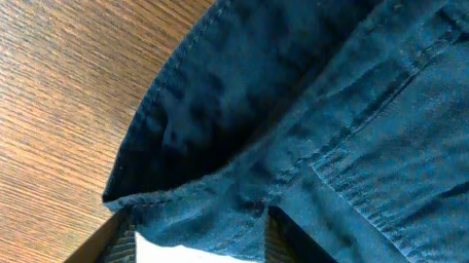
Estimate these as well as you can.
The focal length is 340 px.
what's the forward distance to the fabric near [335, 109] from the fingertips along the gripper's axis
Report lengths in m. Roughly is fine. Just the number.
0.02

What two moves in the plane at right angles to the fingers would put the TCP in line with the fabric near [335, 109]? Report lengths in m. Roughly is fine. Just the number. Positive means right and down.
(+0.04, -0.03)

